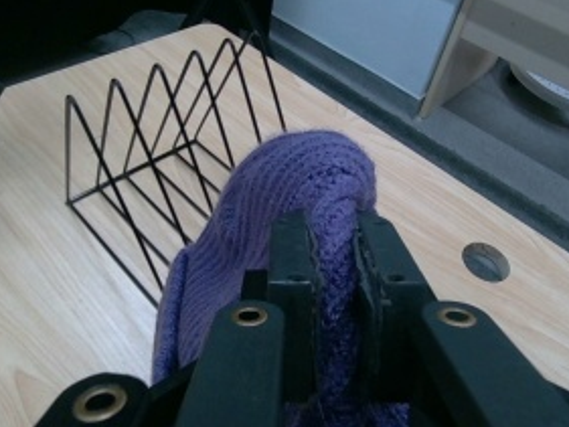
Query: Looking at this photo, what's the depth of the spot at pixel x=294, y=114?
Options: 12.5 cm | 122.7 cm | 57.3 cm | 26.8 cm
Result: 57.3 cm
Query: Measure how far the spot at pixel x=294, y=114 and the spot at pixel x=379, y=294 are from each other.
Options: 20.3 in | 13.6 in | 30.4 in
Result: 20.3 in
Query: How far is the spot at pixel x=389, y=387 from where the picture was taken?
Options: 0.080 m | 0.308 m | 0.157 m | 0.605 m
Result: 0.080 m
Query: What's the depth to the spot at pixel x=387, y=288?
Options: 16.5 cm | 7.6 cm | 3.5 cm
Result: 7.6 cm
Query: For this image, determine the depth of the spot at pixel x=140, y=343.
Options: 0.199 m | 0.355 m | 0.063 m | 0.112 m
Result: 0.355 m
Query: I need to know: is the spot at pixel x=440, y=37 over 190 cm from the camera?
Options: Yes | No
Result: No
